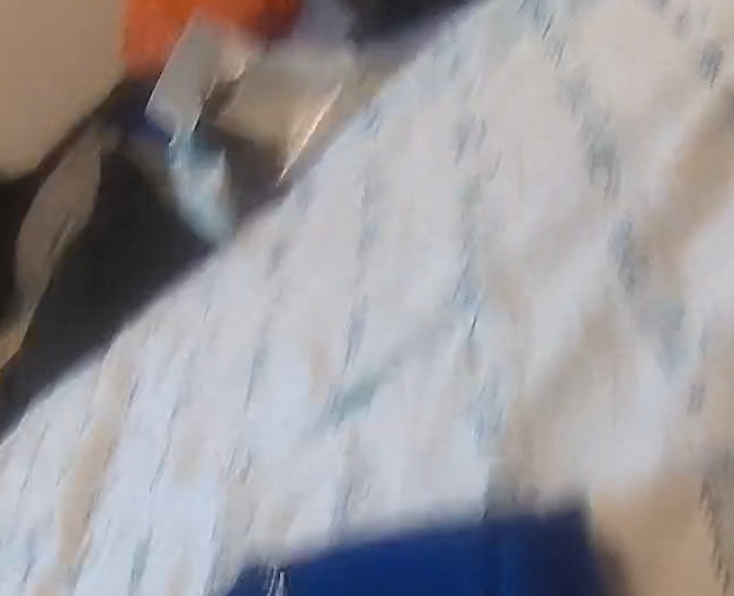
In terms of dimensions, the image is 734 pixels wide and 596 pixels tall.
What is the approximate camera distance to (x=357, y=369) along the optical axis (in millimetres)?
353

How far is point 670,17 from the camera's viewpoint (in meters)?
0.378

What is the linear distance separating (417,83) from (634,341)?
331 millimetres

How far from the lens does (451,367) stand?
0.305 m

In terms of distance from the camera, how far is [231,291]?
0.521 m

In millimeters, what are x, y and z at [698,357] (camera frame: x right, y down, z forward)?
(94, 13, 226)

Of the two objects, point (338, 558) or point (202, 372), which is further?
point (202, 372)

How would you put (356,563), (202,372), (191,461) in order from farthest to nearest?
(202,372)
(191,461)
(356,563)

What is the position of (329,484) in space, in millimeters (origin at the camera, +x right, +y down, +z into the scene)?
(-14, 69, 308)

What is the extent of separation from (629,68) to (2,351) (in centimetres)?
64.1

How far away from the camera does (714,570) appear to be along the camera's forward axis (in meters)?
0.177

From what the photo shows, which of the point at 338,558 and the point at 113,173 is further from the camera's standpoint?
the point at 113,173

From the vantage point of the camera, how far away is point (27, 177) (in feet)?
3.248

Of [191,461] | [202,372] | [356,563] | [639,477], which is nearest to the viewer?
[639,477]

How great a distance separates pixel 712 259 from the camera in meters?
0.249

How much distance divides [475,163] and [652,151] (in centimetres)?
11.7

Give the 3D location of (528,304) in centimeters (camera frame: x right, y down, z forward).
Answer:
(5.7, 0.1, 29.7)

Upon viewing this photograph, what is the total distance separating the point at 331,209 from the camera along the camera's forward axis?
0.496 metres

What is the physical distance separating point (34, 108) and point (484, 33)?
5.793 ft

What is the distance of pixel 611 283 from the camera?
0.886 feet

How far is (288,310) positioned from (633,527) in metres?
0.269

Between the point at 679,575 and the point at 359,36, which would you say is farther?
the point at 359,36

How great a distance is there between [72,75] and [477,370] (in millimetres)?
1981
